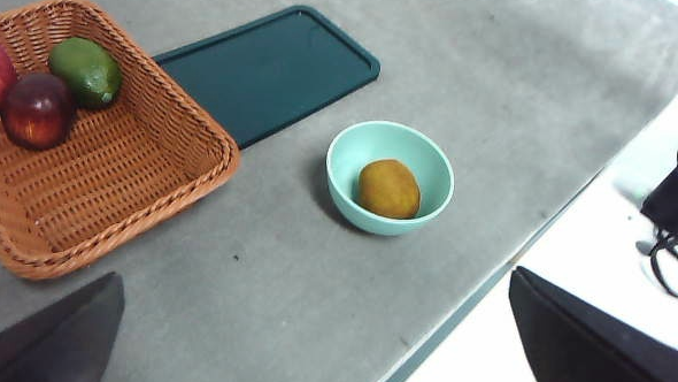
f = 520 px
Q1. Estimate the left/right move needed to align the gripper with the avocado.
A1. 8.6 inches to the left

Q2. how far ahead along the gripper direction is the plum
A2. 13.0 inches

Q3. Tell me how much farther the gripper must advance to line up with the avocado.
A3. 15.1 inches

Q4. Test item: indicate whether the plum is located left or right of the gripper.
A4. left

